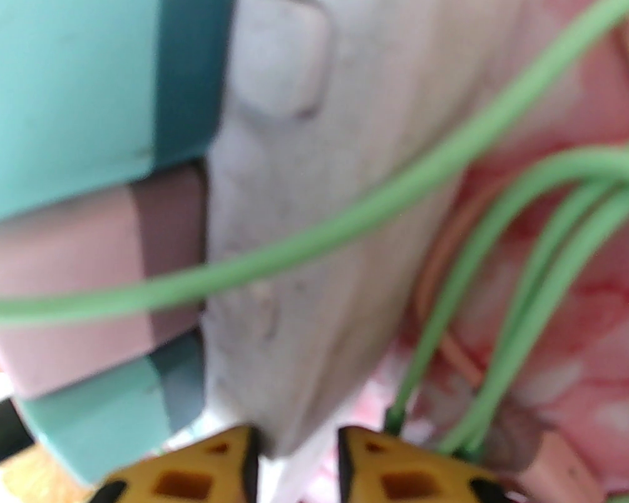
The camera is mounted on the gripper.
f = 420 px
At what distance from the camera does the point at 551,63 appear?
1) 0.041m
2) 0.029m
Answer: 1) 0.041m
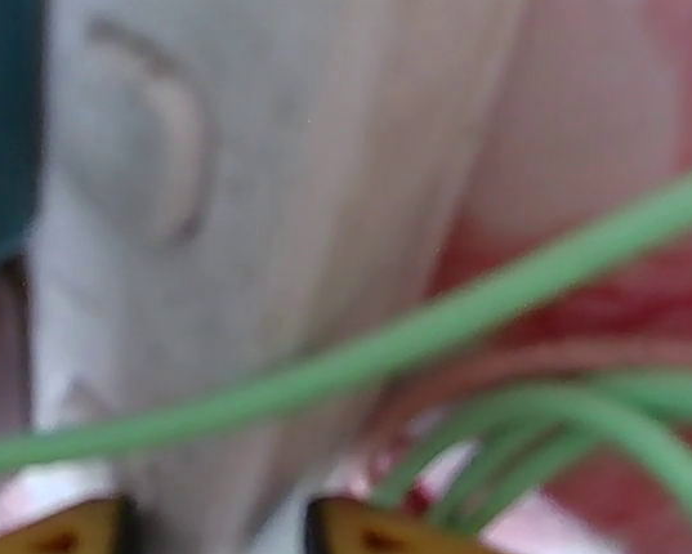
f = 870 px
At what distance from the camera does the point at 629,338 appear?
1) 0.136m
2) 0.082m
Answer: 2) 0.082m
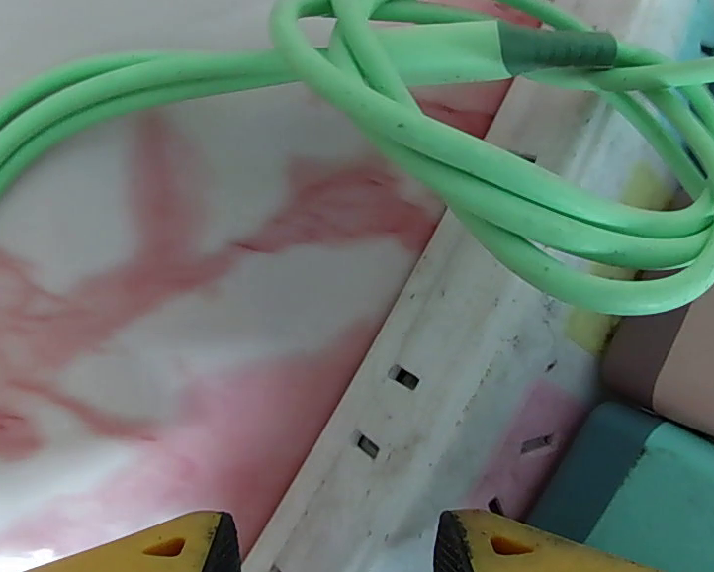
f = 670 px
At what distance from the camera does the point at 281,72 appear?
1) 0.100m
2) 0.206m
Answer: 1) 0.100m
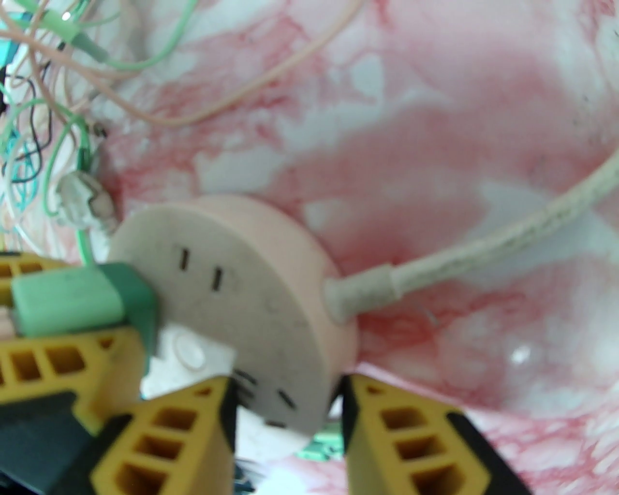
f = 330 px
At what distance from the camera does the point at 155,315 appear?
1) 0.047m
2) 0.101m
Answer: 2) 0.101m
